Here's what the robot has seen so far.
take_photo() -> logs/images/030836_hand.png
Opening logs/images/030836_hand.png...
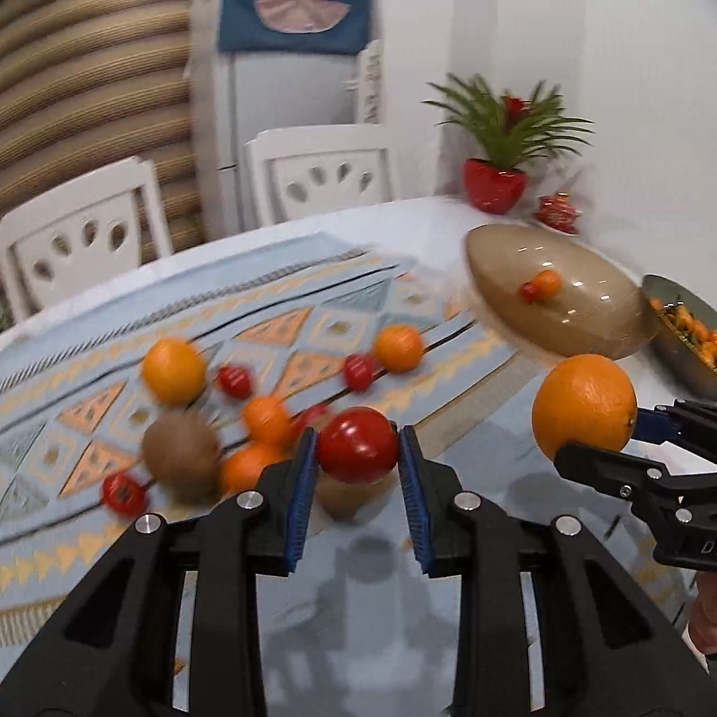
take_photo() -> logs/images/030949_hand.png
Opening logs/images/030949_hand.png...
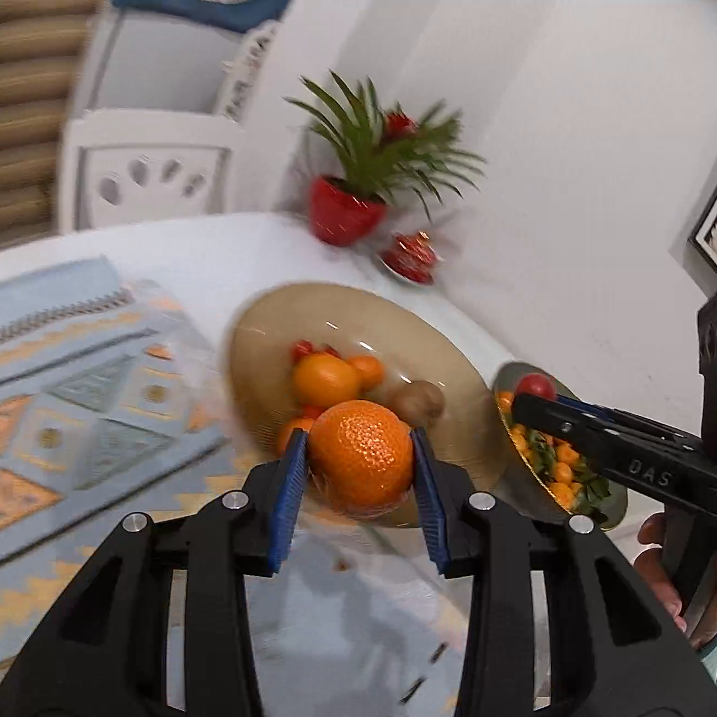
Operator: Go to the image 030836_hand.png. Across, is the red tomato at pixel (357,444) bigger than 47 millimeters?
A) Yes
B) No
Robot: B)
